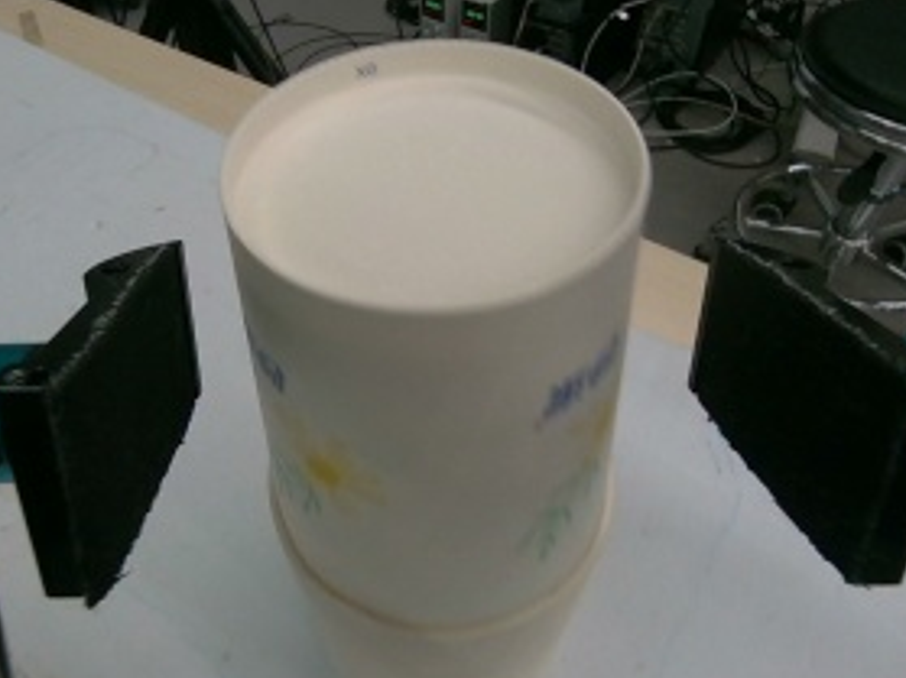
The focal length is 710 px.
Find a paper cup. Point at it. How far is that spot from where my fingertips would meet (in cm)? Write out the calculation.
Where the fingertips would meet: pixel (445, 364), depth ≈ 11.2 cm
Paper cup: pixel (433, 167), depth ≈ 11.2 cm
Forward = object depth − fingertip depth = 11.2 − 11.2 = 0.0 cm
Right of the fingertips ≈ -0.2 cm
Down from the fingertips ≈ -3.1 cm
Straight-line distance = √(forward² + right² + down²) = √(0.0² + (-0.2)² + (-3.1)²) = 3.1 cm
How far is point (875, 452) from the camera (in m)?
0.08
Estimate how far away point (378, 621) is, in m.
0.14
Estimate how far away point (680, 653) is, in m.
0.22
